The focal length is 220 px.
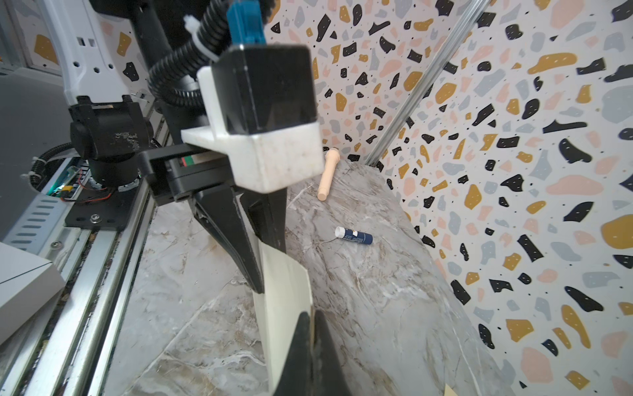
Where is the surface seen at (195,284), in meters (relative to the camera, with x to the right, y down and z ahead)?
(-0.180, 0.129, 0.346)

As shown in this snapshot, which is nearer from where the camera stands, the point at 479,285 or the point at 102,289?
the point at 102,289

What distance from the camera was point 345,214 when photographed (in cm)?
62.0

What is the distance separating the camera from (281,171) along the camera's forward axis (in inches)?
3.05

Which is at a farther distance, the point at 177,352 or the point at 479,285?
the point at 479,285

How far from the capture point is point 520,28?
0.555 meters

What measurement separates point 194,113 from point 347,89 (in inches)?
26.63

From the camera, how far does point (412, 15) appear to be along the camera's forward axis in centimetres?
63.4

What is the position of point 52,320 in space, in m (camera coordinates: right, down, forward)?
(-0.301, 0.135, 0.258)

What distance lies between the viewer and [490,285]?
0.549m

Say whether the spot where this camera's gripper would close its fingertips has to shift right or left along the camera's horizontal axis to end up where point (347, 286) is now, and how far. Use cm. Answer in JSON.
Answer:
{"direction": "right", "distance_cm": 7.6}

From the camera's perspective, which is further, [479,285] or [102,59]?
[479,285]

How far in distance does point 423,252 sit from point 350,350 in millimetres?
392

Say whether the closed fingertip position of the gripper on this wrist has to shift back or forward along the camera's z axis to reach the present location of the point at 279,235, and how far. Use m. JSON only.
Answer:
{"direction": "forward", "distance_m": 0.068}

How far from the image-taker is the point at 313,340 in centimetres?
7.5

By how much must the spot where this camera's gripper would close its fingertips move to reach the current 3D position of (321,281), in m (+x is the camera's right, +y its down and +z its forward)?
(0.021, 0.110, 0.350)

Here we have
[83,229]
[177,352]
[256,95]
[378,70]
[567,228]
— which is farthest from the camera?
[378,70]

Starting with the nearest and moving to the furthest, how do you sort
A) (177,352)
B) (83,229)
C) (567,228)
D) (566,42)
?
(177,352) < (83,229) < (567,228) < (566,42)

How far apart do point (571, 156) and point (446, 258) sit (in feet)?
1.124

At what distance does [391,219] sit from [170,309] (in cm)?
60.1

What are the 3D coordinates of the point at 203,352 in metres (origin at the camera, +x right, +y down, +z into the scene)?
(-0.144, 0.195, 0.296)

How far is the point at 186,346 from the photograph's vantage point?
0.292 m

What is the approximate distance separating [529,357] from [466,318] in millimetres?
119

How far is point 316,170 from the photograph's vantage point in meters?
0.086

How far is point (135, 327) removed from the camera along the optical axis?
0.930 ft

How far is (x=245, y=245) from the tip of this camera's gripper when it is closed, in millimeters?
71

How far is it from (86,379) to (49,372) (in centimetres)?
3.3
